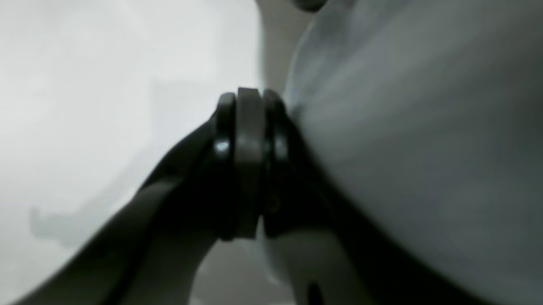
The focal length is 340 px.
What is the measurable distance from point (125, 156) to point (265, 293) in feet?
0.33

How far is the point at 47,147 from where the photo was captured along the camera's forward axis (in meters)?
0.17

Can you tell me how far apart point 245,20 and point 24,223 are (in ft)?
0.52

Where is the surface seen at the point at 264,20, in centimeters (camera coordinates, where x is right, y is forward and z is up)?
(-0.4, 18.9, 7.4)

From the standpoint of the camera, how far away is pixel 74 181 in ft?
0.57

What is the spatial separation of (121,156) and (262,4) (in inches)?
4.49

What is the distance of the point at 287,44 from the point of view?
0.618 feet

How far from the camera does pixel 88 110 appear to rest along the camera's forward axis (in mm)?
177

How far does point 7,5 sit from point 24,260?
14.1cm

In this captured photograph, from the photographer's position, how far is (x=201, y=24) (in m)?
0.19

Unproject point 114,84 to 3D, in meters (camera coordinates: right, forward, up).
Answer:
(-0.086, 0.180, 0.037)

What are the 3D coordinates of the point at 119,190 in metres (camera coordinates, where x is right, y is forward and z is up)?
(-0.080, 0.174, -0.020)

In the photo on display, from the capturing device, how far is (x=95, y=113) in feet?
0.58

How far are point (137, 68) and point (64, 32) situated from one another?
0.05 metres

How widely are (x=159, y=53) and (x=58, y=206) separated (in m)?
0.10

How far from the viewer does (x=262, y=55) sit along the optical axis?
187 mm

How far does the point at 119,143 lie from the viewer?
17.6 centimetres

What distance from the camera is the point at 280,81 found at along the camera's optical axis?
0.612 feet
